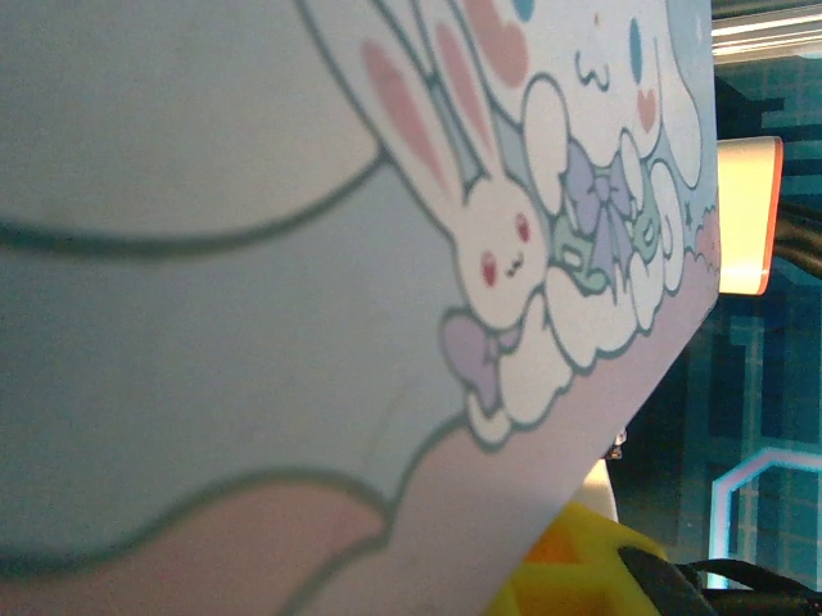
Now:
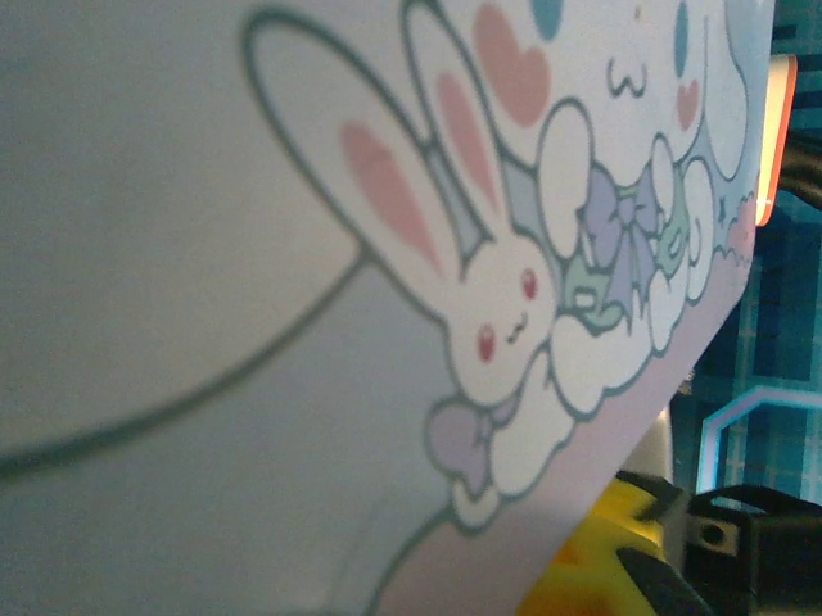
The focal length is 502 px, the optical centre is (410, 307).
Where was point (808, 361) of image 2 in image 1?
[816, 423]
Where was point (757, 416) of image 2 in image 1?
[767, 479]
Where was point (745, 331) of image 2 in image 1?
[750, 391]
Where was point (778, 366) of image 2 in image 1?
[786, 427]
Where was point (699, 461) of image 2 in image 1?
[710, 524]
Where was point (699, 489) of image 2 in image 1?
[711, 552]
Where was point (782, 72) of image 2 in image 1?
[769, 151]
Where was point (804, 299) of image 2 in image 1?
[808, 360]
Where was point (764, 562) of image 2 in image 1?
out of view
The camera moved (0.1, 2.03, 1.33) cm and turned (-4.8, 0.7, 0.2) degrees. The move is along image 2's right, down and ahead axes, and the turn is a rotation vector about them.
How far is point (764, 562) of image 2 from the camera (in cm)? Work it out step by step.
Match in image 1: out of view, so can't triangulate
Estimated depth: about 18.3 cm
